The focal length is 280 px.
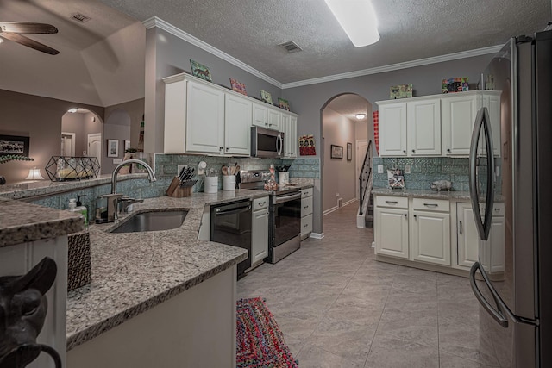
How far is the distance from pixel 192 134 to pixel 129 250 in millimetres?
1927

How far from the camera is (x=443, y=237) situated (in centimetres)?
312

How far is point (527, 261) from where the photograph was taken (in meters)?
1.12

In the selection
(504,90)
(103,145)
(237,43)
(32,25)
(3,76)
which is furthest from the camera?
(103,145)

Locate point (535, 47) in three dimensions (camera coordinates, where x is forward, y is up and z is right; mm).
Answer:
(1131, 558, 1062)

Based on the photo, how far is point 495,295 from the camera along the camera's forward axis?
53.2 inches

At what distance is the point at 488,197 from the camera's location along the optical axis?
140 cm

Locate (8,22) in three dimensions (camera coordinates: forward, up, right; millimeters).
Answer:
(2479, 1448, -2405)

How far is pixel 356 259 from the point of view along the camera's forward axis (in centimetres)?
362

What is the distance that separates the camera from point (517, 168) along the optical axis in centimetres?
115

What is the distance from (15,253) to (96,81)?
5826 mm

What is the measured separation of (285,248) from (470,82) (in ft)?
10.4

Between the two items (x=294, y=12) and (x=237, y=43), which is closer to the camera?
(x=294, y=12)

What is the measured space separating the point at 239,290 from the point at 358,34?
109 inches

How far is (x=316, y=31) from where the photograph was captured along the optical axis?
3.00m

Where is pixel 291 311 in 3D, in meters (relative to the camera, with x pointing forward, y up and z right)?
(2.31, -1.07, 0.13)

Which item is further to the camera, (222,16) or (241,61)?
(241,61)

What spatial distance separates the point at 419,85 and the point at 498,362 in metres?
3.41

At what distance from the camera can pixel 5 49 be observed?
410cm

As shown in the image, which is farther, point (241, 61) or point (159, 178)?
point (241, 61)

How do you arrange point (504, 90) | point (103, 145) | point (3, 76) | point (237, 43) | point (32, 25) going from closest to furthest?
point (504, 90) → point (32, 25) → point (237, 43) → point (3, 76) → point (103, 145)

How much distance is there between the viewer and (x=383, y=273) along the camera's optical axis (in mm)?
3150

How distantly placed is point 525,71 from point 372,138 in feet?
10.4
